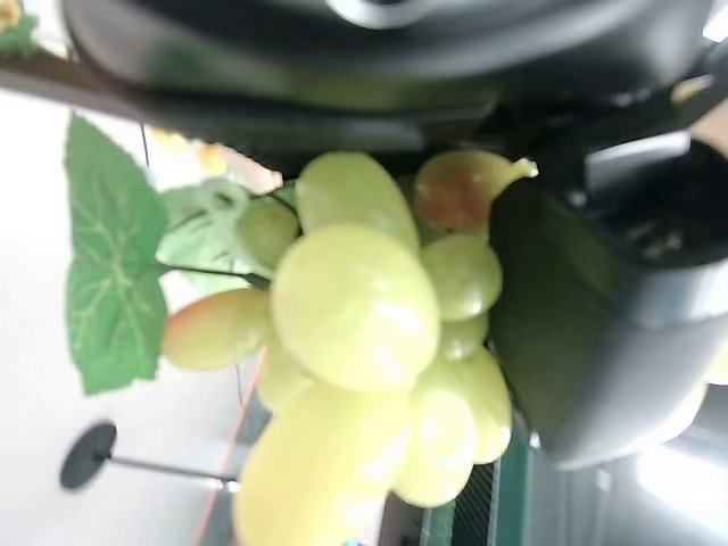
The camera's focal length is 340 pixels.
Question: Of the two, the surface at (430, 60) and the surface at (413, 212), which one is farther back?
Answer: the surface at (413, 212)

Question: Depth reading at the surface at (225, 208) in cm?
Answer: 7.6 cm

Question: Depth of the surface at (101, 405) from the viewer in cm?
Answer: 121.8 cm

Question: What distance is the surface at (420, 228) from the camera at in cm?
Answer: 7.5 cm

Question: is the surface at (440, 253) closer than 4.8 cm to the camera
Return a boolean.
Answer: false

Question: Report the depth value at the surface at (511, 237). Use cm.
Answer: 6.1 cm

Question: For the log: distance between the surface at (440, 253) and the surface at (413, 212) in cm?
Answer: 1.3 cm

